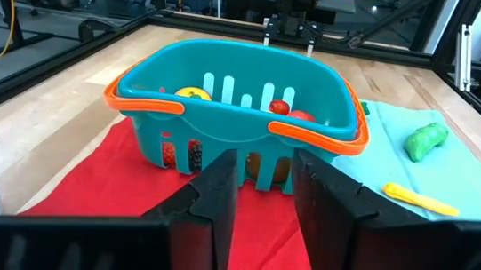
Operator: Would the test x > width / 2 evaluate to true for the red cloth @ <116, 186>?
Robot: No.
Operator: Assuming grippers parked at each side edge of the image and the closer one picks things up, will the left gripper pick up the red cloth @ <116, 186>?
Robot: Yes.
